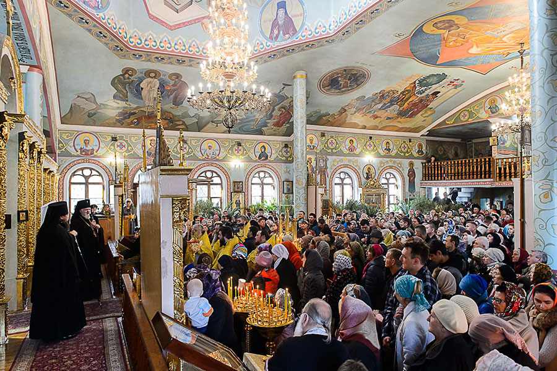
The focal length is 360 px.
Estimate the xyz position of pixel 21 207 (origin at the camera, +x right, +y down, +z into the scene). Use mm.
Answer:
(-4033, 350, 5637)

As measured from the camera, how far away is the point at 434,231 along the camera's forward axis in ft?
25.2

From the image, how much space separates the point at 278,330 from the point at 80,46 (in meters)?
10.8

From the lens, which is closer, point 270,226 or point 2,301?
point 2,301

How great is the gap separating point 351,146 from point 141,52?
10.9 metres

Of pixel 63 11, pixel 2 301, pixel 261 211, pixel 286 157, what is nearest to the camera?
pixel 2 301

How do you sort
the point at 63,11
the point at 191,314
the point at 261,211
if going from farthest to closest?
1. the point at 261,211
2. the point at 63,11
3. the point at 191,314

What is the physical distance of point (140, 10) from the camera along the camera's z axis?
10.8 m

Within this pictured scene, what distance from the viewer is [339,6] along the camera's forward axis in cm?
1091

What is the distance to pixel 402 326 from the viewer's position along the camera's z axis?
2566 millimetres

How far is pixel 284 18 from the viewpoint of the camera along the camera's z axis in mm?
11594

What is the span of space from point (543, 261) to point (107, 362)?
16.1 ft

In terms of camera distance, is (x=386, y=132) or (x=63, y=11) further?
(x=386, y=132)

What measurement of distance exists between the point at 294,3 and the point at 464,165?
12.0m

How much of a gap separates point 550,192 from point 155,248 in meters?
4.50

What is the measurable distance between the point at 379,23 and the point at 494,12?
3263 mm

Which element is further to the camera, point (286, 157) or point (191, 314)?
point (286, 157)

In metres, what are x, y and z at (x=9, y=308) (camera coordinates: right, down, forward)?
(-4.06, 1.86, 5.41)

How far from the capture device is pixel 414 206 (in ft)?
56.9

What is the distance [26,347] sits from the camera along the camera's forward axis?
4.02 m

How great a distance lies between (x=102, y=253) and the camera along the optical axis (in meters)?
8.84

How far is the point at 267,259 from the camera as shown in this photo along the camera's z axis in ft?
14.3

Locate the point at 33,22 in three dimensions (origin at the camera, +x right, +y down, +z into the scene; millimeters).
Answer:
(-4446, -2956, 6512)
